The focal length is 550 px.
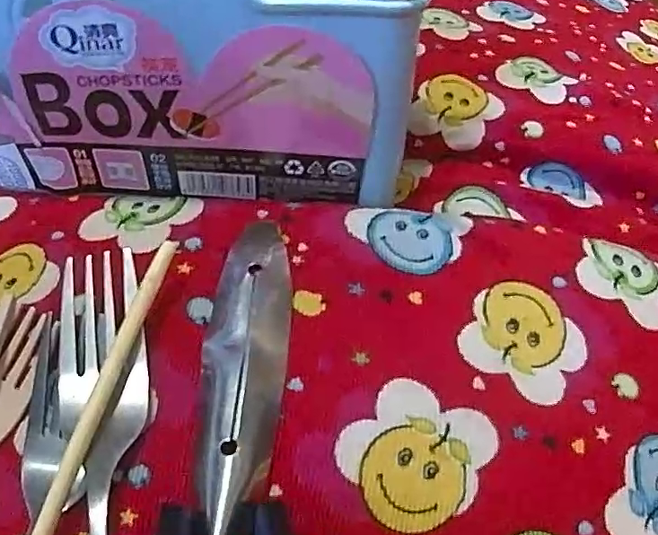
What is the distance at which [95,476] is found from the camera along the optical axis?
115 mm

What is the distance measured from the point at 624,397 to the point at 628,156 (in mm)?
117

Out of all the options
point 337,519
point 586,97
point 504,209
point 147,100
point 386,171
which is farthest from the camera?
point 586,97

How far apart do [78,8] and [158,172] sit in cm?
6.4

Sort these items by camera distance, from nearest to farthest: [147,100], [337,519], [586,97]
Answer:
[337,519]
[147,100]
[586,97]

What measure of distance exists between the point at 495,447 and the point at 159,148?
13.3 centimetres

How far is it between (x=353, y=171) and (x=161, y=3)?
0.078 m

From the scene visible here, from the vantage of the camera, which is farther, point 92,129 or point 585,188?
point 585,188

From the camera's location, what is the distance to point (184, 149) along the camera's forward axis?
0.559 feet

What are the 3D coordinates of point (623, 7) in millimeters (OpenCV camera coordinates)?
(213, -191, 318)

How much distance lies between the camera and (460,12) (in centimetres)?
27.2

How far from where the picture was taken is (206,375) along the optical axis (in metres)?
0.130

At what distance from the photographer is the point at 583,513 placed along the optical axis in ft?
0.387

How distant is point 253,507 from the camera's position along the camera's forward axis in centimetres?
10.9

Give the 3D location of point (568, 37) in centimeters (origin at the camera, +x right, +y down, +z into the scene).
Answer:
(13.6, -13.2, 26.8)

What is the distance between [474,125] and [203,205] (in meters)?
0.113

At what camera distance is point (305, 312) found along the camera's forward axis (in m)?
0.151

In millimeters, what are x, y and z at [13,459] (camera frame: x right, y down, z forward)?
(-83, 49, 123)

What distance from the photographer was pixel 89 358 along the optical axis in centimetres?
13.0

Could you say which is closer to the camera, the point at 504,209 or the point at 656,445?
the point at 656,445

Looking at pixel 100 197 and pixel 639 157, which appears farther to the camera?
pixel 639 157

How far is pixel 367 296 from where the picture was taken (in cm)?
15.6

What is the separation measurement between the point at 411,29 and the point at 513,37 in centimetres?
14.9
